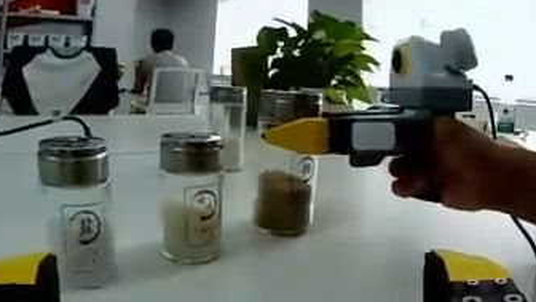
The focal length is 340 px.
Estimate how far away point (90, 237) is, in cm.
16.6
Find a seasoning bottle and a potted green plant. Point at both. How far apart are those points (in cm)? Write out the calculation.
Seasoning bottle: pixel (189, 155), depth ≈ 21.1 cm
Potted green plant: pixel (323, 55), depth ≈ 92.0 cm
Gap in the image plane ≈ 31.7 cm
Depth gap = 92.0 - 21.1 = 70.9 cm
Total distance = √(gap in the image plane² + depth gap²) = √(31.7² + 70.9²) = 77.7 cm
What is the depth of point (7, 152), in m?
0.46
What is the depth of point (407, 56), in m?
0.26
